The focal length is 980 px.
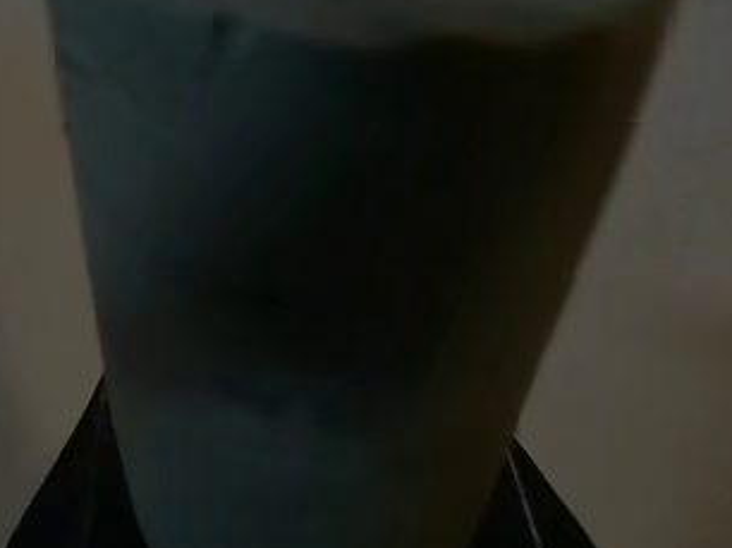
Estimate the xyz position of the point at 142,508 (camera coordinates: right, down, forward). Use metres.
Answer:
(-0.015, 0.016, 0.066)

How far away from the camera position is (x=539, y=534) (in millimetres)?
74

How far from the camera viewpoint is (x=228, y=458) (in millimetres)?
56

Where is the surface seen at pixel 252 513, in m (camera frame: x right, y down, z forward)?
(-0.007, 0.014, 0.058)

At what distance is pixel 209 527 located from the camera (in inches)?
2.39

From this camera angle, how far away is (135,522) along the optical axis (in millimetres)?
69

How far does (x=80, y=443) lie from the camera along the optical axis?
0.245 ft

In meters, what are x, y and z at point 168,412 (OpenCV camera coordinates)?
(-0.012, 0.008, 0.056)

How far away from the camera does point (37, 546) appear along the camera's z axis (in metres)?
0.067

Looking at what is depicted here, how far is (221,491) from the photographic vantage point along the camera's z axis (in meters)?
0.058

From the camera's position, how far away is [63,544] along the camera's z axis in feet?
0.218

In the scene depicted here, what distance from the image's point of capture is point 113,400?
0.062 m
